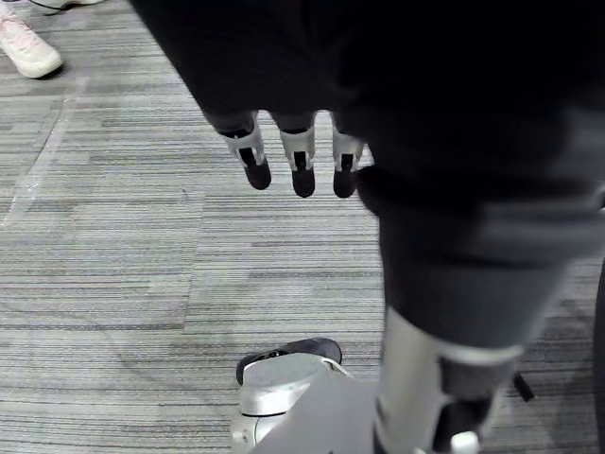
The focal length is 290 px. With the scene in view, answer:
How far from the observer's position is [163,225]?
621mm

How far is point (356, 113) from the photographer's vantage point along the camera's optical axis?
0.062 meters

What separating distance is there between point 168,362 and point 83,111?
66.6cm

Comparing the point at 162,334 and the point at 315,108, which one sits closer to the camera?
the point at 315,108

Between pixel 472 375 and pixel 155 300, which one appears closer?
pixel 472 375

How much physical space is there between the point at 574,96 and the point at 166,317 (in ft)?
2.076

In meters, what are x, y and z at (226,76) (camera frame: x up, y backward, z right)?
(0.038, -0.068, -0.020)

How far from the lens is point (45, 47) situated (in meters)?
0.764

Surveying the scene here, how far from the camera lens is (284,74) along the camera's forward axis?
2.53 inches

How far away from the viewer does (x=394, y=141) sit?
0.060 metres

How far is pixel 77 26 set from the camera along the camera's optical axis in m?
0.853

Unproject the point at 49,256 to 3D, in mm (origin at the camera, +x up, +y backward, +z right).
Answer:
(-44, -601, -548)

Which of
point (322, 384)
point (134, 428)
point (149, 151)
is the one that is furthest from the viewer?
point (149, 151)

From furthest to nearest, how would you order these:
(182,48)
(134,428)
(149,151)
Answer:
1. (149,151)
2. (134,428)
3. (182,48)

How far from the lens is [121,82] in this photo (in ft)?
2.497

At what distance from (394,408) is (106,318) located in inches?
25.43

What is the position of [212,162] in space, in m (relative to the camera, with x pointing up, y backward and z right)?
(0.173, -0.671, -0.230)

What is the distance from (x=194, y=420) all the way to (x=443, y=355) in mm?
561

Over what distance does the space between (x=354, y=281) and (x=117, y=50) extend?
0.912 meters

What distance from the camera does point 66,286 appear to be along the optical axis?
582mm

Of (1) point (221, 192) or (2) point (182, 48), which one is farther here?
(1) point (221, 192)

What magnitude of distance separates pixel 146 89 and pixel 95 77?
15.7 centimetres

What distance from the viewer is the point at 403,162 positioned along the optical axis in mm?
62
